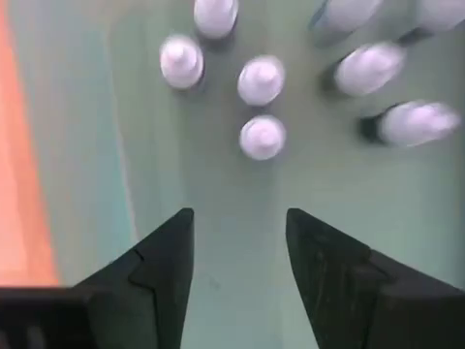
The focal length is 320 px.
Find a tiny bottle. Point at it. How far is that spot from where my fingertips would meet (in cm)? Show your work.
Where the fingertips would meet: at (234, 228), depth ≈ 10.9 cm
Tiny bottle: at (262, 135), depth ≈ 12.4 cm
Forward = object depth - fingertip depth = 12.4 - 10.9 = 1.5 cm
Right of the fingertips ≈ 1.2 cm
Down from the fingertips ≈ -3.4 cm
Distance = √(forward² + right² + down²) = √(1.5² + 1.2² + (-3.4)²) = 3.9 cm
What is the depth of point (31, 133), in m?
0.171
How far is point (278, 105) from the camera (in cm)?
16.2
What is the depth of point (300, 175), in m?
0.166
